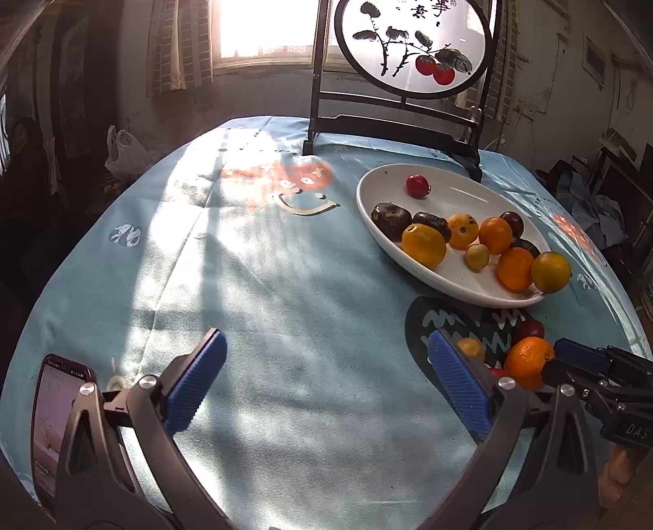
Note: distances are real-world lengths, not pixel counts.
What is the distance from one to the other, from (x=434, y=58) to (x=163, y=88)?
95.6 centimetres

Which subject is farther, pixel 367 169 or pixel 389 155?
pixel 389 155

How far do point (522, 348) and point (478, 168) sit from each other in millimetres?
416

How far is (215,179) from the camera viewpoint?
297 mm

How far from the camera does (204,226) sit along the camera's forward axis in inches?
9.38

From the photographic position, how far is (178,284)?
0.601ft

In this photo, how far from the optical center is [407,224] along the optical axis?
231 mm

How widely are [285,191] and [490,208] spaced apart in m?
0.293

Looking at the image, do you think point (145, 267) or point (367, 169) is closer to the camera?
point (145, 267)

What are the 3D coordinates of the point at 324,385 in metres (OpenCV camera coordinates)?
(-0.001, 0.080, 0.143)

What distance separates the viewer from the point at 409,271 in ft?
0.643

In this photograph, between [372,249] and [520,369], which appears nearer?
[520,369]

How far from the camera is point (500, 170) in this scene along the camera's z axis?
0.495 metres

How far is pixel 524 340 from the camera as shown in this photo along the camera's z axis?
139mm

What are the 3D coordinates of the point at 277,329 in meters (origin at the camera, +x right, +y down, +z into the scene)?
(-0.035, 0.050, 0.170)

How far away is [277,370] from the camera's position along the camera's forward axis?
0.484 feet

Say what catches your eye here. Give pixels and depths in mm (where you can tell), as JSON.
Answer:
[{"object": "mandarin", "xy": [528, 360], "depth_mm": 124}, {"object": "phone", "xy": [53, 416]}, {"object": "light blue printed cloth", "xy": [285, 264], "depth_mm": 213}, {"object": "plate", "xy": [363, 196], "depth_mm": 258}]

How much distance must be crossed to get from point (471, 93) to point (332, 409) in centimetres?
103.6
